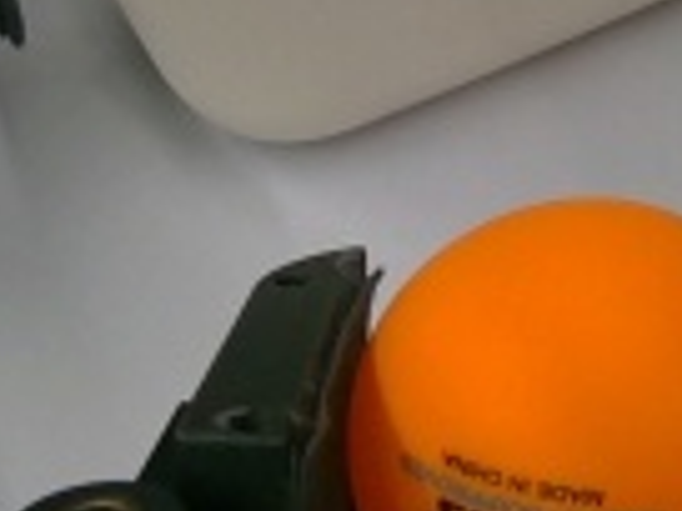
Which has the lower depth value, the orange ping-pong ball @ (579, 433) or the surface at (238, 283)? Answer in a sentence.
Between the orange ping-pong ball @ (579, 433) and the surface at (238, 283), the one more in the foreground is the orange ping-pong ball @ (579, 433).

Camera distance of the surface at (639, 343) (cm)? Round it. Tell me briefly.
The surface at (639, 343) is at a depth of 7 cm.

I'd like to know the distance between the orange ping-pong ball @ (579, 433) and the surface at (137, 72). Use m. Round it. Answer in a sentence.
Between the orange ping-pong ball @ (579, 433) and the surface at (137, 72), the distance is 0.23 m.

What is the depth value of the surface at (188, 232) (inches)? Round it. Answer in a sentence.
Along the camera's viewing axis, the surface at (188, 232) is 10 in out.

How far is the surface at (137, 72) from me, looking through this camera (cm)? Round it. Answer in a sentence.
The range from the camera to the surface at (137, 72) is 28 cm.

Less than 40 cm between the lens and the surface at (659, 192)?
Yep

